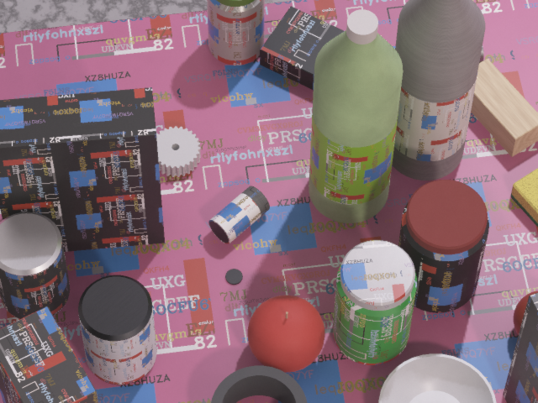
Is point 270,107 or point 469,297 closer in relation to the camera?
point 469,297

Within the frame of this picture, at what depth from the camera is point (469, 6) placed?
1.920 metres

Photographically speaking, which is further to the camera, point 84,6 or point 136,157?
point 84,6

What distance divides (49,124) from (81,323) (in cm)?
20.0

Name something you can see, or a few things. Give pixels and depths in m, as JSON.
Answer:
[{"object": "jar", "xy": [445, 243], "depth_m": 1.931}, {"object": "box", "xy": [84, 166], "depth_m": 1.937}]

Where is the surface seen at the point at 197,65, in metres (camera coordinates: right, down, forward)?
(-0.082, -0.155, 2.207)

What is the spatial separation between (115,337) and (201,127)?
344 millimetres

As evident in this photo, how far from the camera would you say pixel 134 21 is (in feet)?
7.343

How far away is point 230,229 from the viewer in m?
2.065

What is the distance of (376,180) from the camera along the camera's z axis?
80.36 inches

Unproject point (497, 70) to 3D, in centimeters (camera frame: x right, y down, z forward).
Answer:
(25.5, -14.7, 216.1)

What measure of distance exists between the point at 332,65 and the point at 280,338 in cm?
28.3

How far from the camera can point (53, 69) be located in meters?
2.203

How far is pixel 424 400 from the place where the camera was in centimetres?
199.2

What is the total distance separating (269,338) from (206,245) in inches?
6.79

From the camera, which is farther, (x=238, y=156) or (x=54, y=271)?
(x=238, y=156)

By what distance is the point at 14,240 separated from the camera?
1.963m

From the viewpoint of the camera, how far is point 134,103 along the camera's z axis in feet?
6.294
